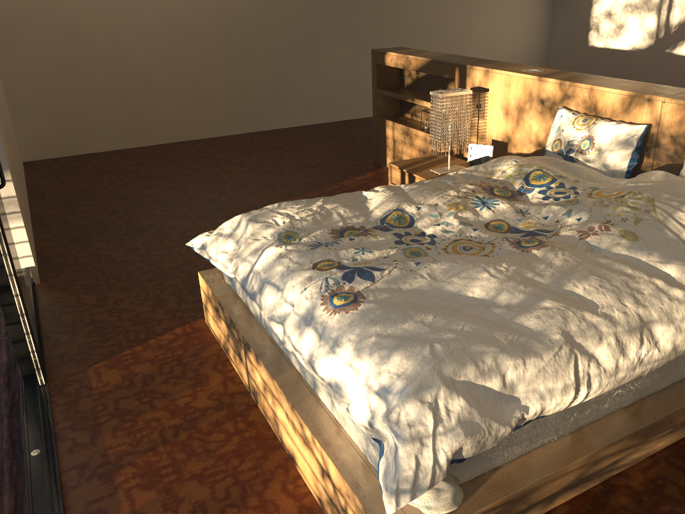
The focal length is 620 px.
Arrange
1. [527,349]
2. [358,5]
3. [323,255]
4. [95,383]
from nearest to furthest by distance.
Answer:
[527,349] → [323,255] → [95,383] → [358,5]

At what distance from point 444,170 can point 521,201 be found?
1351mm

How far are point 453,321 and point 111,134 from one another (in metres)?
5.35

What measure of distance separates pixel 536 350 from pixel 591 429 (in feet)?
1.16

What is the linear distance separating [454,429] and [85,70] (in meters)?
5.64

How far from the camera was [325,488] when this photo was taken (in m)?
1.85

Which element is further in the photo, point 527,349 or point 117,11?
point 117,11

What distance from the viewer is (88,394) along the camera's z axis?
8.37 feet

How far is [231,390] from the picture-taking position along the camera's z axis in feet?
8.28

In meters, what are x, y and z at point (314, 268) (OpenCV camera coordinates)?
(-0.10, 0.04, 2.17)

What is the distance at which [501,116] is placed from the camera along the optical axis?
12.8 ft

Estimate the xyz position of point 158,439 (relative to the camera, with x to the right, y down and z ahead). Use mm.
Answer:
(-659, 656, 2274)

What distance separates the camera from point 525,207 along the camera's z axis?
2601 millimetres

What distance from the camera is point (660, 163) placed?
9.57 feet

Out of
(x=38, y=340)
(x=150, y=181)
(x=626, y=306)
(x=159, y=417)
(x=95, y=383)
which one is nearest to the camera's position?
(x=626, y=306)

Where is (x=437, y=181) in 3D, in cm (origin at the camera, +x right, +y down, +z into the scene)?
(46, -36, 294)

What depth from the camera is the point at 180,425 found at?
7.68 ft

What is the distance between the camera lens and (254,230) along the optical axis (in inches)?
98.7

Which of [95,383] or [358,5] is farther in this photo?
[358,5]

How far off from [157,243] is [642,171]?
2873 millimetres

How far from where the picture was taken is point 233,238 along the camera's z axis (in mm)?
2599

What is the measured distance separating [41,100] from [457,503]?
5.68 metres

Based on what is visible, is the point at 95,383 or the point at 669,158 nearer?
the point at 95,383
